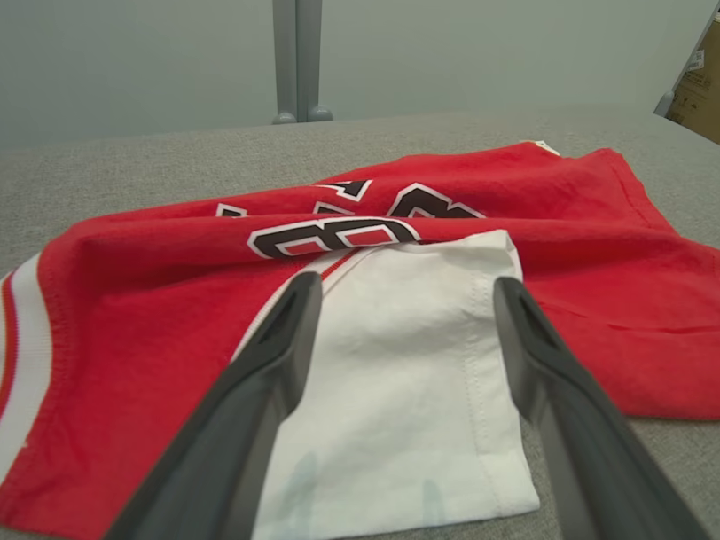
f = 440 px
- Which object has the greater depth, the spot at pixel (520, 208) or the white sleeve at (402, 379)?
- the spot at pixel (520, 208)
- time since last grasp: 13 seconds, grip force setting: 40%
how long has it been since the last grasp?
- it's been 13 seconds since the last grasp.
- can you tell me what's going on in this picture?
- a gripper's two grey fingers are over a rumpled red and white garment with black lettering, lying on a grey textured surface.
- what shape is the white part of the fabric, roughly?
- roughly four-sided
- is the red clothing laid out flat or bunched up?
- bunched up and folded over
